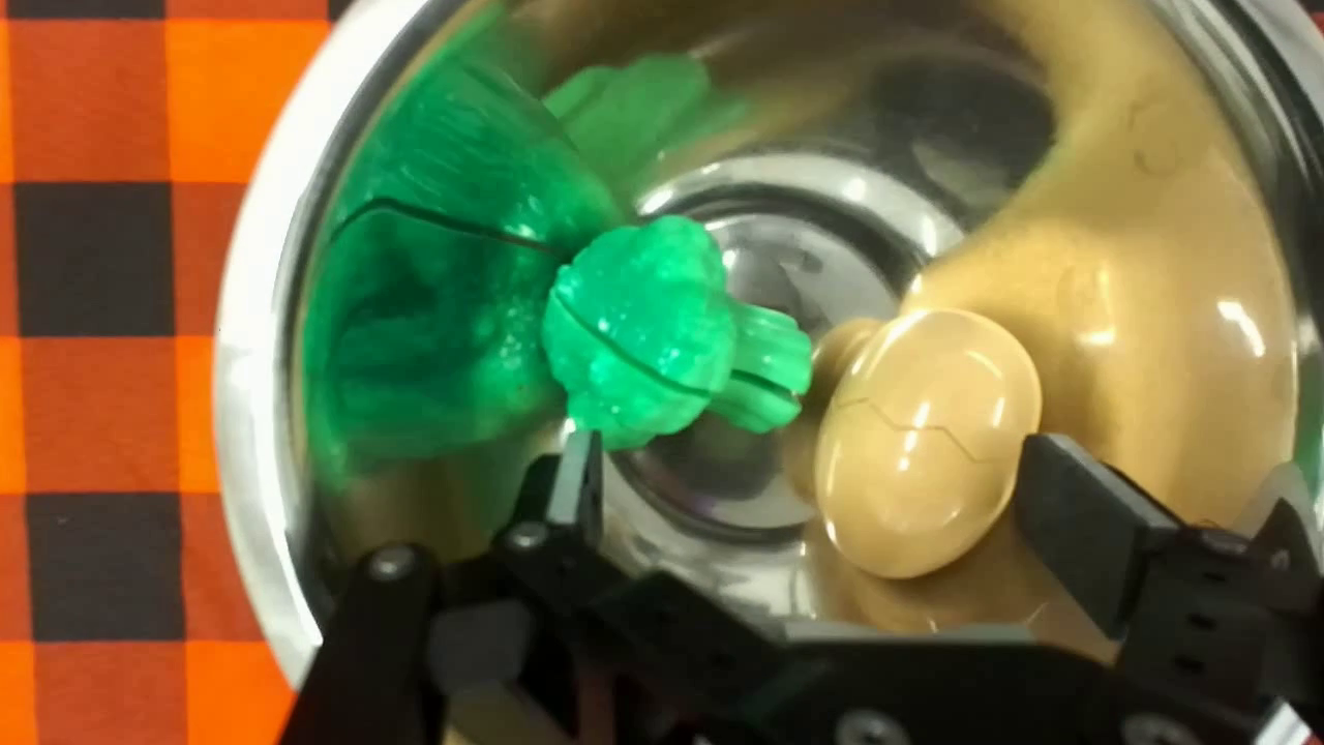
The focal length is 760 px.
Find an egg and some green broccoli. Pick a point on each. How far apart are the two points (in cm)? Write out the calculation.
Egg: pixel (931, 444), depth ≈ 16.1 cm
Green broccoli: pixel (647, 330), depth ≈ 15.9 cm
Difference in the image plane ≈ 6.5 cm
Depth difference = 16.1 − 15.9 = 0.2 cm
Distance = √(difference in the image plane² + depth difference²) = √(6.5² + 0.2²) = 6.5 cm
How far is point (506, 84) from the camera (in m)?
0.148
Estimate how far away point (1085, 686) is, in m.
0.088
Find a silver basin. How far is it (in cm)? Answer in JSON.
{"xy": [253, 362], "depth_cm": 12.9}
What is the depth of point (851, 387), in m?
0.170
